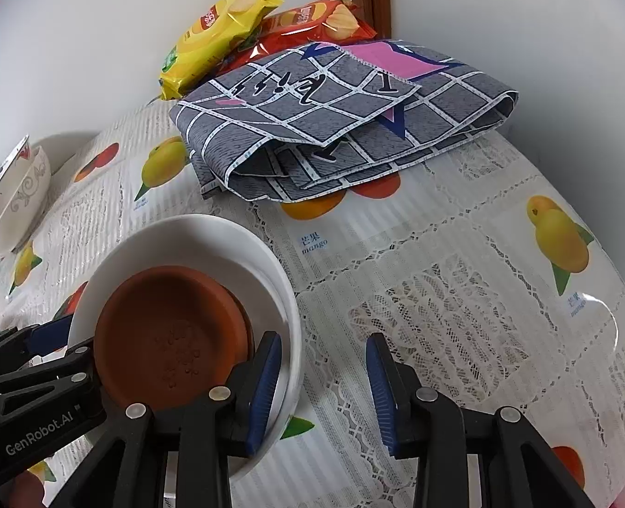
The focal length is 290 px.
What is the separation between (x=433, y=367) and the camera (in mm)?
125

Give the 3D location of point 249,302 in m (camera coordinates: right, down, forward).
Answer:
(-0.030, 0.023, 0.130)

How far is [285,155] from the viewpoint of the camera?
0.592 ft

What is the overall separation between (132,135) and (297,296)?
0.336 meters

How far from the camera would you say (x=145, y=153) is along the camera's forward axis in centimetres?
26.7

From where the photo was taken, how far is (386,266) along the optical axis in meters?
0.157

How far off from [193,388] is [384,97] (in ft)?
0.751

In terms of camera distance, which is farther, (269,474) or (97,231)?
(97,231)

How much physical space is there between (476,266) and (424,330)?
51 mm

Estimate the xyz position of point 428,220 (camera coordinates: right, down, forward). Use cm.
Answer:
(7.2, -2.2, 16.7)

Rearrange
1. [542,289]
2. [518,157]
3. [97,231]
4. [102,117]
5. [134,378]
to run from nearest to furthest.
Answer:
[134,378], [542,289], [518,157], [97,231], [102,117]

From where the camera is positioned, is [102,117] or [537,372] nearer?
[537,372]

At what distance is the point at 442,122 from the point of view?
18.3cm

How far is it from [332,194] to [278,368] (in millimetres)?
122

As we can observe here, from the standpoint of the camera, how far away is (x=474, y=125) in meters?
0.186

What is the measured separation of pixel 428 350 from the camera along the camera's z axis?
0.428 ft

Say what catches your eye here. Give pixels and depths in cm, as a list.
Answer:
- folded grey cloth (342, 124): 17.7 cm
- worktop (458, 300): 13.8 cm
- white bowl (269, 272): 11.2 cm
- brown dish (172, 337): 12.1 cm

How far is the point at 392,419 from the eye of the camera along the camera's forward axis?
2.50 inches
